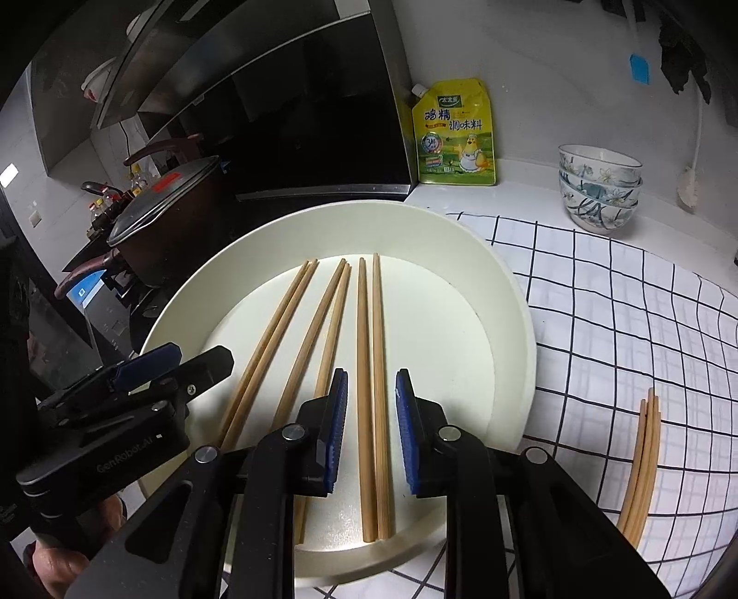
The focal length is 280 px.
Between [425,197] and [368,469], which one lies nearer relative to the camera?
[368,469]

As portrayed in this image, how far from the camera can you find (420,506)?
0.432ft

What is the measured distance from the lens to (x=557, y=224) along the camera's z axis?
29.7 centimetres

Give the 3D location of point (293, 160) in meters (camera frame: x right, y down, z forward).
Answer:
(-0.148, -0.296, 0.472)

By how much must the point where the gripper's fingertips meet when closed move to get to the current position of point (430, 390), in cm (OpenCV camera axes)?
(3.8, 1.3, 4.9)

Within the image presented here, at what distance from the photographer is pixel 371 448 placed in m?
0.16

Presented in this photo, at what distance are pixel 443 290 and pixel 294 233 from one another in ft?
0.52

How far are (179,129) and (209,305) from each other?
64.8 cm

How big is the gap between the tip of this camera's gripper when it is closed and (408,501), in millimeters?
73

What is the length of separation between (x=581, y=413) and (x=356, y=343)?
18.2 cm

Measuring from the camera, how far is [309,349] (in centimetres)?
22.3

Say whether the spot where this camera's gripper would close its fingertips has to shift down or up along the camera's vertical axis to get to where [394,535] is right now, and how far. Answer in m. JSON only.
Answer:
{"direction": "down", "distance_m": 0.086}

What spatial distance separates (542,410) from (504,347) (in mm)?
66

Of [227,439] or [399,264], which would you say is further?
[399,264]

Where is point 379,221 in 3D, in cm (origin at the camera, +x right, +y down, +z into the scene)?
(0.8, -8.5, 25.0)

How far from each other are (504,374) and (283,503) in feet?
0.46

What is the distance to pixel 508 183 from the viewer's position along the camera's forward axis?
0.38 meters

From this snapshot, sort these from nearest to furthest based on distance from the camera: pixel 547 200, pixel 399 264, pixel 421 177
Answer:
pixel 399 264
pixel 547 200
pixel 421 177

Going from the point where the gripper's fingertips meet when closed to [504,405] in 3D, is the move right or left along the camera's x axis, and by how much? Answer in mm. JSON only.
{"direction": "right", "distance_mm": 69}

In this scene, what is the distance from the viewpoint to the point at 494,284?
0.556ft

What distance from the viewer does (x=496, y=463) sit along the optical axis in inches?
2.77

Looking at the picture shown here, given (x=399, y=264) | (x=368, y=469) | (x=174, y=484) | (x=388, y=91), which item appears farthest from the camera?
(x=388, y=91)

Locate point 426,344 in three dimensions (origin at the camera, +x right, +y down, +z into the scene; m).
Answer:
(0.040, 0.022, 0.202)

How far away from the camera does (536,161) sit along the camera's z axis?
0.34 m

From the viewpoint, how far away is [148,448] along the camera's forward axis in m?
0.07

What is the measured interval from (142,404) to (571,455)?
0.25m

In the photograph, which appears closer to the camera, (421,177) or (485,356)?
(485,356)
